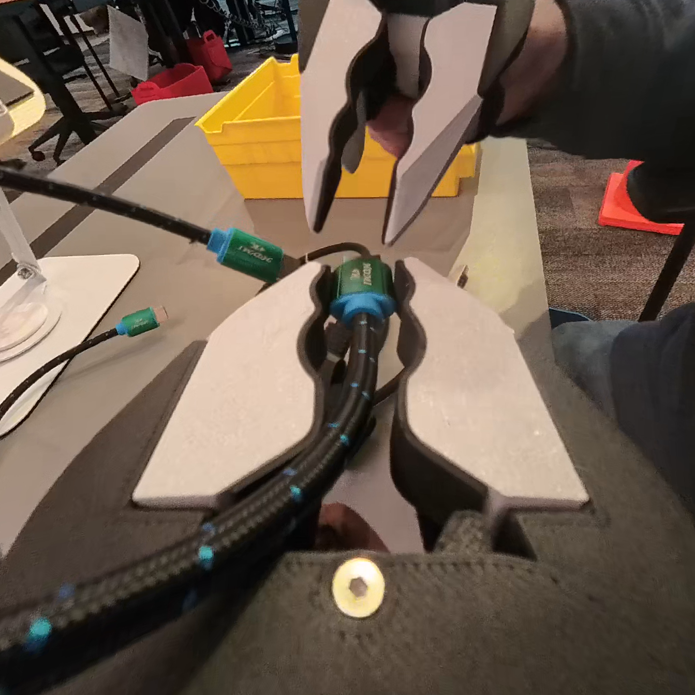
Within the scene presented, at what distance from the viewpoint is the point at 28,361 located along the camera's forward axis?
39.5 cm

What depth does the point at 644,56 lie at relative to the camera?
21.5cm

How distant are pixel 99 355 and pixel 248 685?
403mm

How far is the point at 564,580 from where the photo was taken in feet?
0.174

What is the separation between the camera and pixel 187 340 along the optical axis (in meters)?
0.377

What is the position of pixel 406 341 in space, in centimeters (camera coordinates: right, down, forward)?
(1.5, -0.2, 10.0)

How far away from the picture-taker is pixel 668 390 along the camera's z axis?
0.254 metres

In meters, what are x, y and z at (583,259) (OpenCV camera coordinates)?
(0.744, -0.288, 1.253)

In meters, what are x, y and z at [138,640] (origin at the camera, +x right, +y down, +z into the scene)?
(-0.022, 0.031, 0.050)

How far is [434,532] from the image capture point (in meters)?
0.241

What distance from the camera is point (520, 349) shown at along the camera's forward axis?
0.089 metres

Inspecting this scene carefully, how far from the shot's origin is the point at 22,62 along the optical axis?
2219mm

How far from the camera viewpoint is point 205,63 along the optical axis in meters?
3.051
